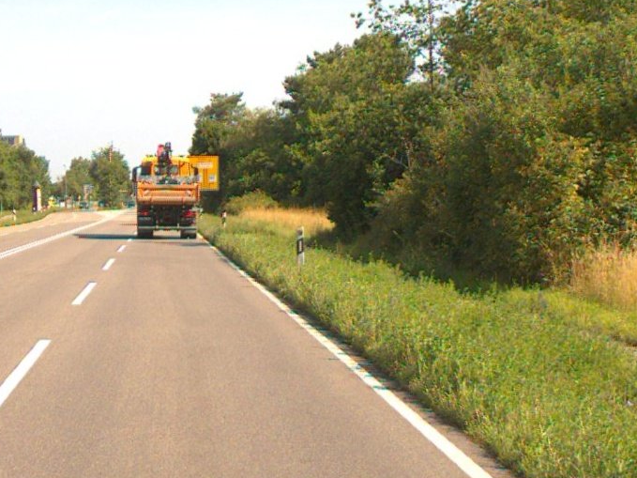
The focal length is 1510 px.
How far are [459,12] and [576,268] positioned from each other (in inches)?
1113

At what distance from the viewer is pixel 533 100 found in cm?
2865

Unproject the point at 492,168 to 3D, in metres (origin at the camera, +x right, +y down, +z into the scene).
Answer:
(3.26, -1.27, 28.86)

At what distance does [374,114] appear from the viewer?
1986 inches

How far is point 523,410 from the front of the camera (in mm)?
9982

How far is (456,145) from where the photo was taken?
33.4 meters

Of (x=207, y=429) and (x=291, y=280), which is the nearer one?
(x=207, y=429)

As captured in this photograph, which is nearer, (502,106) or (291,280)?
(291,280)

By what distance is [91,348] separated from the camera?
51.6 ft

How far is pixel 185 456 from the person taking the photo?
919 cm

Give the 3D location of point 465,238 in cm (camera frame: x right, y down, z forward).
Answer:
(320, -3, 3343)

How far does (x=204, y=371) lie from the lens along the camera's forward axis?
45.2 feet

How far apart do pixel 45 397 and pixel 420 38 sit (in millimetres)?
42147

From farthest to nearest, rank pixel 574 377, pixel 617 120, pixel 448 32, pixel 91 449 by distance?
pixel 448 32 > pixel 617 120 > pixel 574 377 > pixel 91 449

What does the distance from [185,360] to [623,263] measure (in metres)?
9.62

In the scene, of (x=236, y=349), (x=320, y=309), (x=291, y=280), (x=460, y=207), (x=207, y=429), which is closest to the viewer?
(x=207, y=429)

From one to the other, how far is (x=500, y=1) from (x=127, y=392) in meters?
38.8

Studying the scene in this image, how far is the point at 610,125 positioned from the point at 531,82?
5528mm

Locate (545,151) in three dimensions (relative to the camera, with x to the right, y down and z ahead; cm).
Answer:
(398, -146, 2705)

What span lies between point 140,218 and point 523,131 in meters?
33.9

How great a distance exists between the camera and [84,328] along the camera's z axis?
18.2m

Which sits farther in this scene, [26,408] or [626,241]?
[626,241]

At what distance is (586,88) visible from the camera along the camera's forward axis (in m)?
28.1
